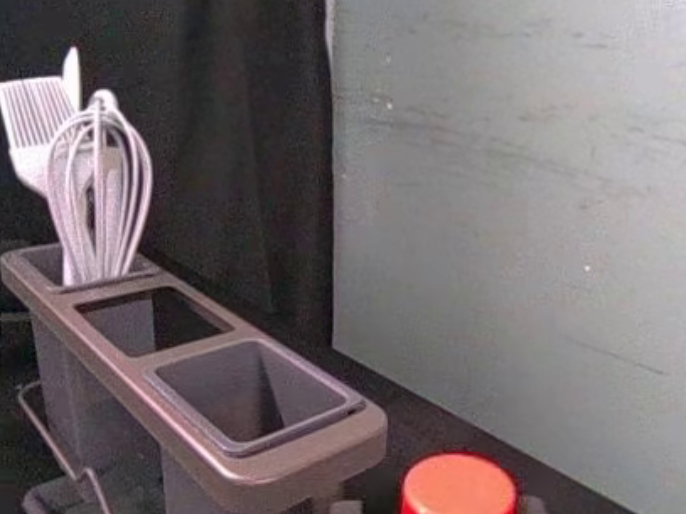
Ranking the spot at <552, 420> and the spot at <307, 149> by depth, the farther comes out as the spot at <307, 149>.
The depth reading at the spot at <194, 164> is 38.1 in.
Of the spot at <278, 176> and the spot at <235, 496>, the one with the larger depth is the spot at <278, 176>.
